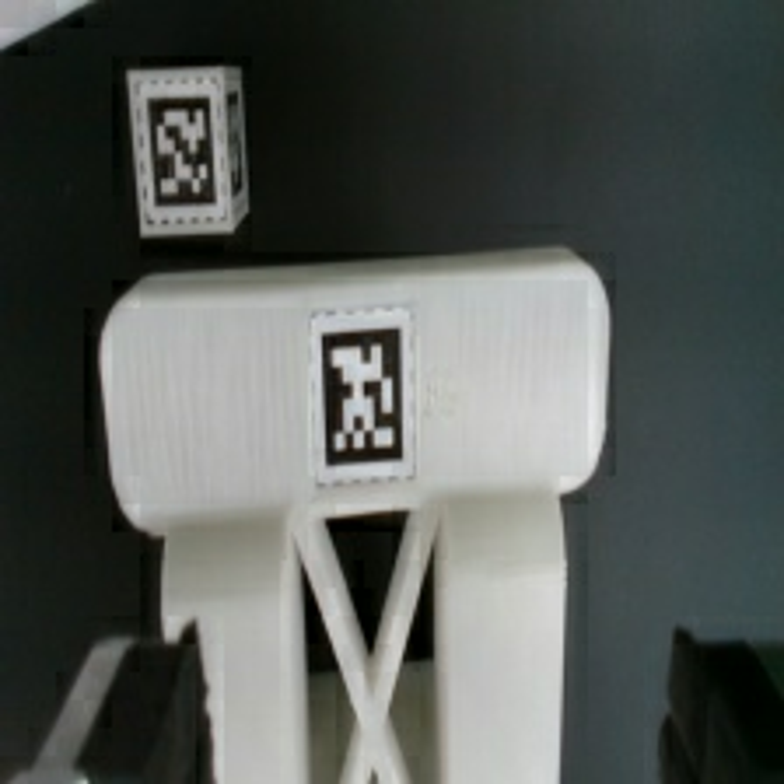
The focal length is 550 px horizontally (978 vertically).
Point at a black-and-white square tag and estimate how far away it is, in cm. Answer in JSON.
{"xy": [362, 362], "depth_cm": 13.8}
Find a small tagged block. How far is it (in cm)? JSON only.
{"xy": [187, 124], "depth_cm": 18.2}
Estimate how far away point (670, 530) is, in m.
0.25
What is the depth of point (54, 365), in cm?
22.0
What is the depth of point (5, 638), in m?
0.24
